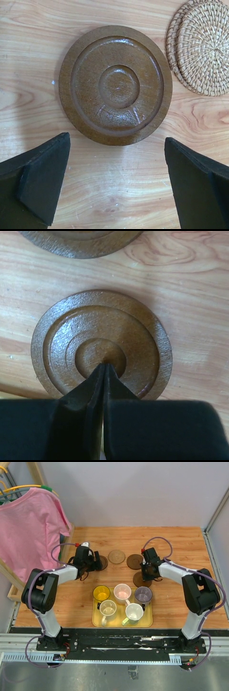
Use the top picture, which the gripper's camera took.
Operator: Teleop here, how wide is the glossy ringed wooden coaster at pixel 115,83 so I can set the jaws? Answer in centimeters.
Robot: 10.8 centimeters
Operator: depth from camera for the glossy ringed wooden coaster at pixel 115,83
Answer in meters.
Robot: 0.174 meters
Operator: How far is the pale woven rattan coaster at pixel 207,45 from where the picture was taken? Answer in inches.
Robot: 7.7 inches
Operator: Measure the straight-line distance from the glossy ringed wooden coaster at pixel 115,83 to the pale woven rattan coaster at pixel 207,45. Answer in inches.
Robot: 4.3 inches
